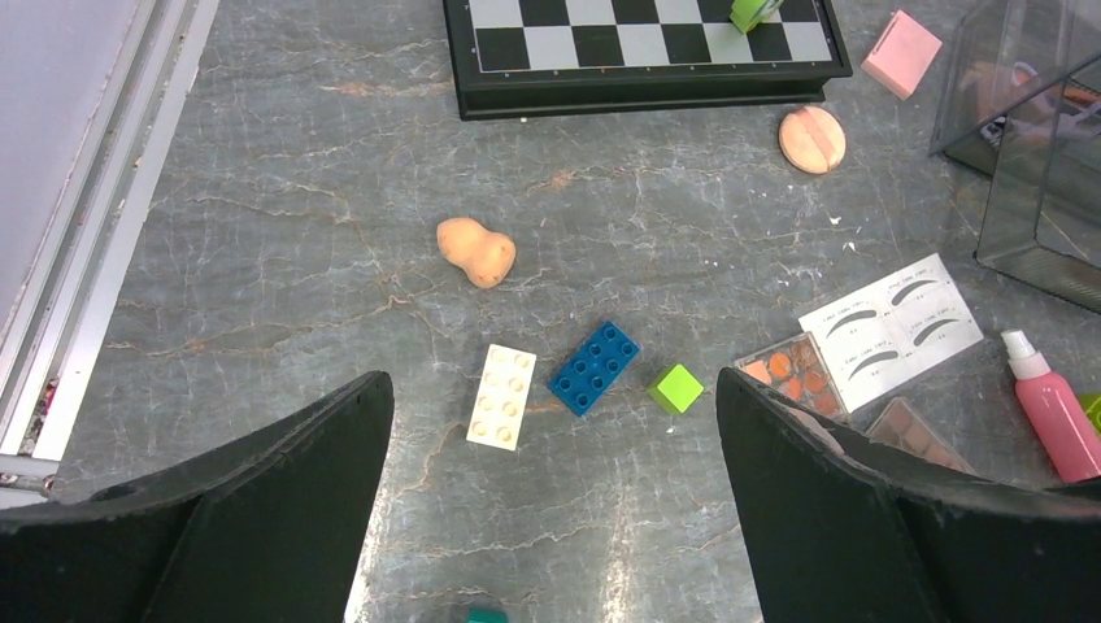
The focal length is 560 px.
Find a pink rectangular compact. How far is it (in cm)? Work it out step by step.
Pixel: (900, 59)
Endpoints: (879, 40), (926, 70)
Apparent span = √((926 − 879)² + (70 − 40)²) = 56 px
Real span ≈ 5.1 cm
Distance from the camera = focal length × real span / apparent span = 560 × 5.1 / 56 = 51.0 cm
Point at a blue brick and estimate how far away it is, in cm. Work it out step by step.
Pixel: (605, 353)
Endpoints: (563, 402), (624, 334)
Apparent span = √((624 − 563)² + (402 − 334)²) = 91 px
Real span ≈ 6.4 cm
Distance from the camera = focal length × real span / apparent span = 560 × 6.4 / 91 = 39.4 cm
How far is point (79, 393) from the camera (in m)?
0.34
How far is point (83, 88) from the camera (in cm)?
37.3
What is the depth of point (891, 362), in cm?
44.0
